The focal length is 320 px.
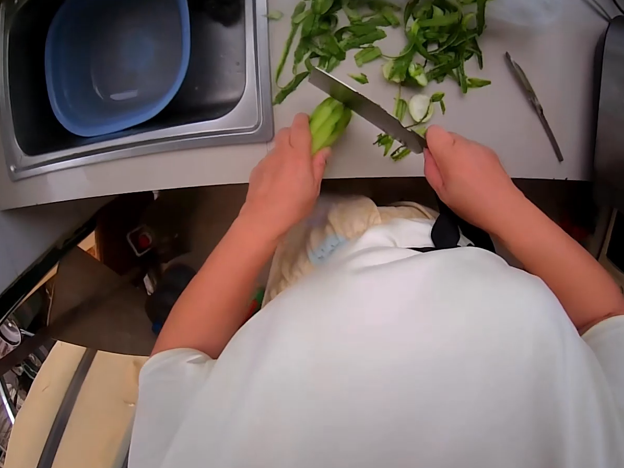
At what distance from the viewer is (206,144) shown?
39.8 cm

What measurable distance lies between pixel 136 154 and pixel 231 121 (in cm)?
15.0

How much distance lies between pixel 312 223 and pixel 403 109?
0.666 ft

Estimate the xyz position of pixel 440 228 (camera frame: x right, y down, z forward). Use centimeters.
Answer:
(13.3, -0.6, 31.5)

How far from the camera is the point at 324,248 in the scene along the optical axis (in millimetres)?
384

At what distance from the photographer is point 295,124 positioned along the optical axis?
0.36m

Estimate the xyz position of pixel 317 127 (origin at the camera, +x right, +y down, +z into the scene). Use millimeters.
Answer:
(6, -122, 356)

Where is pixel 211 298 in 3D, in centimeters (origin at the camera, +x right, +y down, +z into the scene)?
(-10.4, 6.7, 31.8)

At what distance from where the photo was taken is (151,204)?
1089mm

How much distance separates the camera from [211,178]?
0.41 m

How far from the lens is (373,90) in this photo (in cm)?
37.2

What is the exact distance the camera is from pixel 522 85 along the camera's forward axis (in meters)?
0.36

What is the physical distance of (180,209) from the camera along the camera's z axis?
1.20 metres

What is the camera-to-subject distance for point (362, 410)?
0.16 metres
